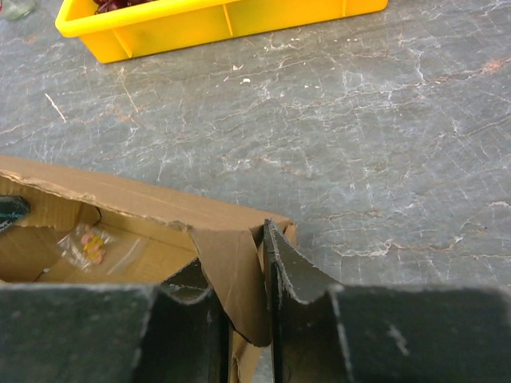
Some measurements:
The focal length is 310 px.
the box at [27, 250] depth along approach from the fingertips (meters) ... 0.03
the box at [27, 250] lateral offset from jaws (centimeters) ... 16 to the left
